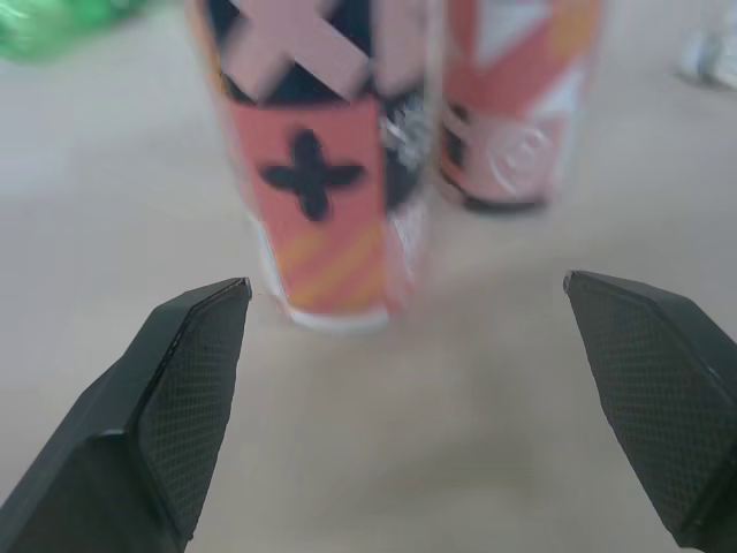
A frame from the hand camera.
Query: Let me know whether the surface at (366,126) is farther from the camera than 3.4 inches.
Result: Yes.
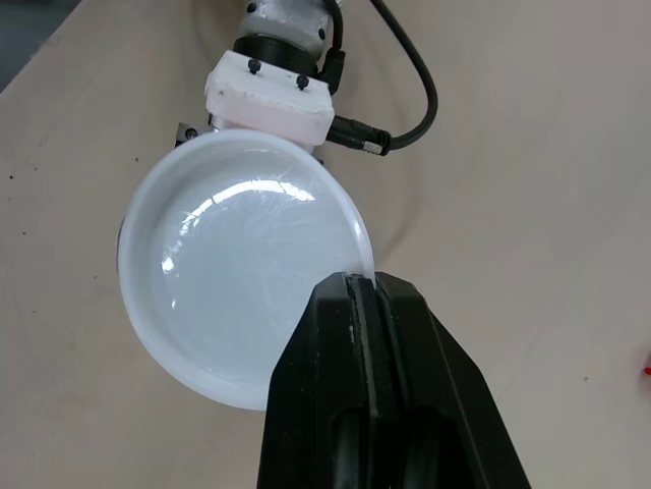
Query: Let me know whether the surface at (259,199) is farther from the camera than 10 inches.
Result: No.
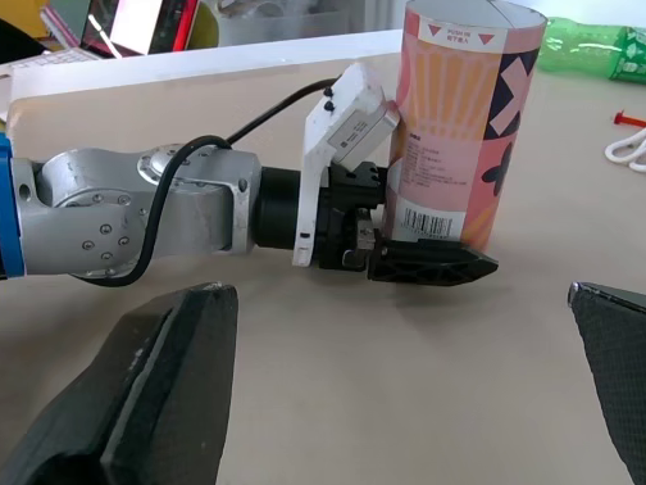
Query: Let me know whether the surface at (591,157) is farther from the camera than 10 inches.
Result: Yes.
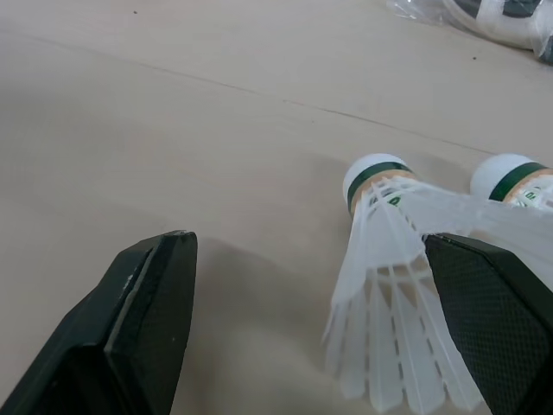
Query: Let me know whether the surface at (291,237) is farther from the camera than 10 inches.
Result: No.
